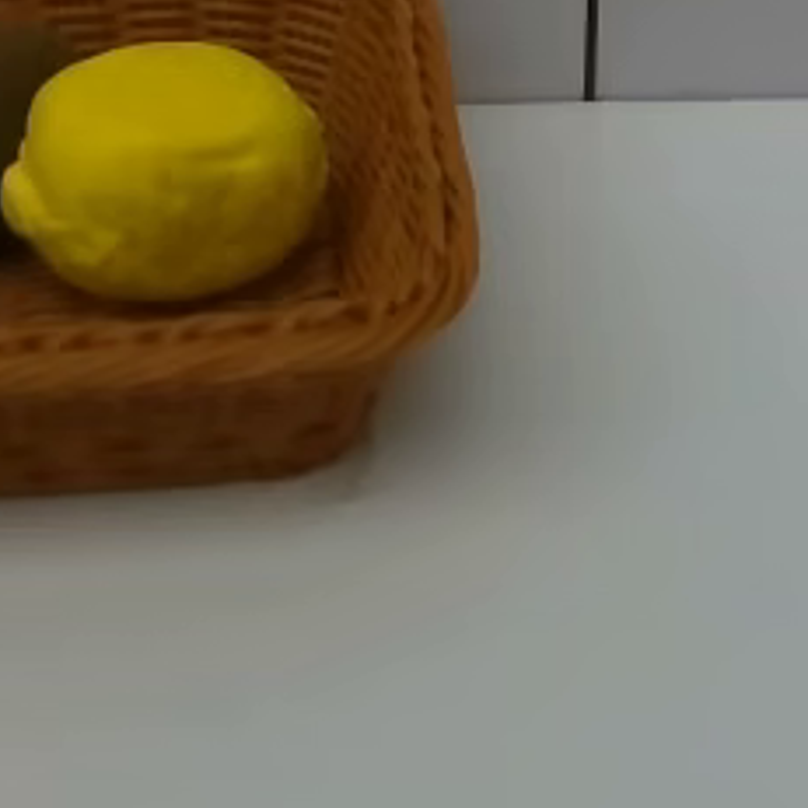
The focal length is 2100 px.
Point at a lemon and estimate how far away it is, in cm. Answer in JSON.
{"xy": [169, 176], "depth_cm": 54.0}
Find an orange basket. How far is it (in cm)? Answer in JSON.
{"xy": [12, 386], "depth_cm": 48.1}
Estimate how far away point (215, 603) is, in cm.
52.4
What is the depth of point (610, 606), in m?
0.523
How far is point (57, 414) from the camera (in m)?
0.510
